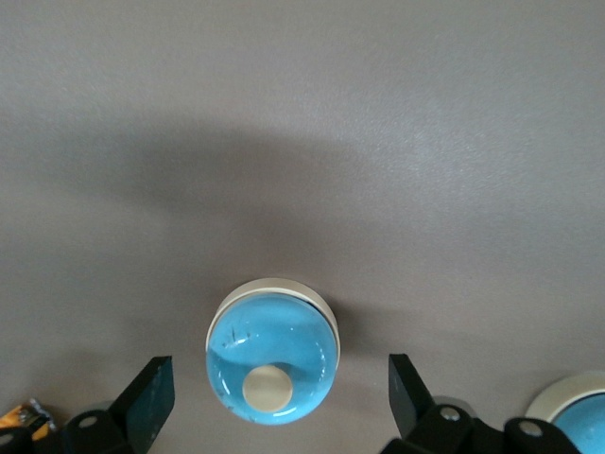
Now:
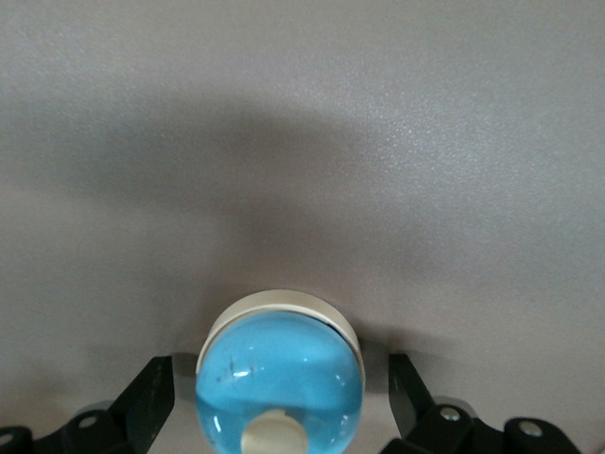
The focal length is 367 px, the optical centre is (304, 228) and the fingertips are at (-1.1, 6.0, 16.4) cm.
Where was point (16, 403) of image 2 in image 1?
[63, 380]
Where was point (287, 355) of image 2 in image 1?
[276, 326]
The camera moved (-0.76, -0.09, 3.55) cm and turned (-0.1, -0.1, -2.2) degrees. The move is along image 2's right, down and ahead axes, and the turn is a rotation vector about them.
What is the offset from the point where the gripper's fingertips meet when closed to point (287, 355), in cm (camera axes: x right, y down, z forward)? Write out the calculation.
Same point in image 1: (276, 326)
Lens distortion: small
Without the rotation = (276, 326) rotated by (0.1, 0.1, 2.2) degrees = (273, 324)
Disparity in y = 324 − 355 = -31 px
Pixels from centre = 324 − 228 = 96 px
Depth = (focal length × move down − pixels from centre × move ahead) / disparity = (367 × (-0.09) − 96 × 3.55) / (-31) = (-33.03 − 340.8) / (-31) = -373.83 / (-31) = 12.1 cm
Right of the camera = (x − centre x) × depth / focal length = (287 − 304) × 12.1 / 367 = -0.6 cm
Down from the camera = (y − centre y) × depth / focal length = (355 − 228) × 12.1 / 367 = 4.2 cm
Offset = (right, down, depth) − fingertips = (-0.6, 4.2, 12.1) − (-1.1, 6.0, 16.4) = (0.5, -1.8, -4.3) cm
Between the fingers? no
